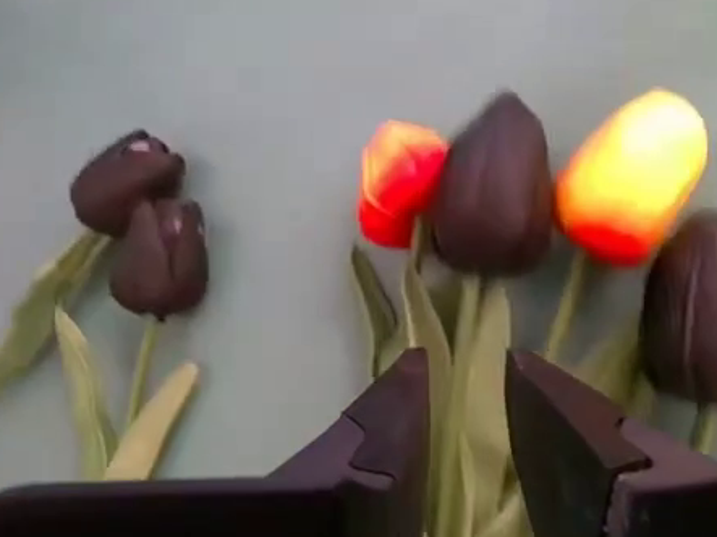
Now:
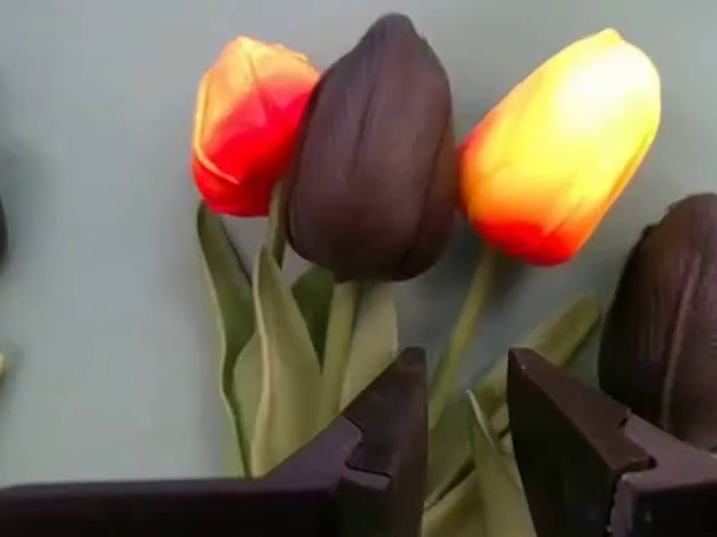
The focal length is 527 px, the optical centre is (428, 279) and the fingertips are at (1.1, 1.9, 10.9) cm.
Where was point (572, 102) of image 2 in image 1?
[635, 141]
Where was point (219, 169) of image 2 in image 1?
[380, 205]
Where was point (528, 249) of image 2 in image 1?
[608, 252]
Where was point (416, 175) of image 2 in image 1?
[523, 196]
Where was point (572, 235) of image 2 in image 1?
[641, 238]
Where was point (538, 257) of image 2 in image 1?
[617, 257]
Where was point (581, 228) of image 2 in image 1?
[648, 234]
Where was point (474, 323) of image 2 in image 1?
[570, 316]
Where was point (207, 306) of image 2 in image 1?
[357, 324]
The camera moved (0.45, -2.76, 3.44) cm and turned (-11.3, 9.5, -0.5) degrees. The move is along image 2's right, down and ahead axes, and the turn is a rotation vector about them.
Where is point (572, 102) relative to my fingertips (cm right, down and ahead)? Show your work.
In image 1: (635, 141)
Lens distortion: small
Without the rotation = (635, 141) rotated by (11.3, -9.5, 0.5) degrees = (552, 34)
Disparity in y = 34 − 102 = -68 px
Pixels from centre = 34 − 279 = -245 px
Depth = (focal length × move down − pixels from centre × move ahead) ÷ disparity = (527 × (-2.76) − (-245) × 3.44) ÷ (-68) = (-1454.52 − (-842.8)) ÷ (-68) = -611.72 ÷ (-68) = 9.0 cm
Right of the camera = (x − centre x) × depth ÷ focal length = (572 − 428) × 9.0 ÷ 527 = 2.5 cm
Down from the camera = (y − centre y) × depth ÷ focal length = (102 − 279) × 9.0 ÷ 527 = -3.0 cm
Offset = (right, down, depth) − fingertips = (2.5, -3.0, 9.0) − (1.1, 1.9, 10.9) = (1.4, -4.9, -1.9) cm
Between the fingers? no
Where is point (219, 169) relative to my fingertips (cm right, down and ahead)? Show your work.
In image 1: (380, 205)
Lens distortion: small
Without the rotation = (380, 205) rotated by (11.3, -9.5, 0.5) degrees = (286, 89)
Disparity in y = 89 − 169 = -80 px
Pixels from centre = 89 − 279 = -190 px
Depth = (focal length × move down − pixels from centre × move ahead) ÷ disparity = (527 × (-2.76) − (-190) × 3.44) ÷ (-80) = (-1454.52 − (-653.6)) ÷ (-80) = -800.92 ÷ (-80) = 10.0 cm
Right of the camera = (x − centre x) × depth ÷ focal length = (219 − 428) × 10.0 ÷ 527 = -4.0 cm
Down from the camera = (y − centre y) × depth ÷ focal length = (169 − 279) × 10.0 ÷ 527 = -2.1 cm
Offset = (right, down, depth) − fingertips = (-4.0, -2.1, 10.0) − (1.1, 1.9, 10.9) = (-5.1, -4.0, -0.9) cm
Between the fingers? no
